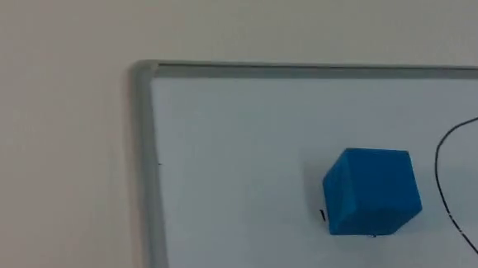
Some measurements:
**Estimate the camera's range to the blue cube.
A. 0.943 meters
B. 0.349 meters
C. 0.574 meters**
B. 0.349 meters

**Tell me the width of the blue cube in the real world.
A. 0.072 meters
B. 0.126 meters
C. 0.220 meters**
A. 0.072 meters

